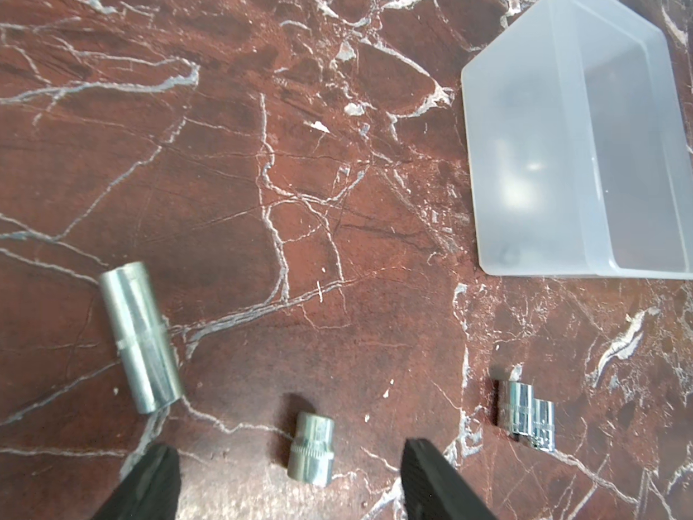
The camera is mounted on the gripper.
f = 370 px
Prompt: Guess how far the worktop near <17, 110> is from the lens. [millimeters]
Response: 116 mm.

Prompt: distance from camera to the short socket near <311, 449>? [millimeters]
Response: 153 mm.

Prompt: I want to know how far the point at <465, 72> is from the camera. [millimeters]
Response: 257 mm.

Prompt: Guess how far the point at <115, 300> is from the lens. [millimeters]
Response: 117 mm.

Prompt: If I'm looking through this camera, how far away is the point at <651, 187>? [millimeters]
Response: 264 mm.

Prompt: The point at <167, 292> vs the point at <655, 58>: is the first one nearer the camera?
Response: Yes.

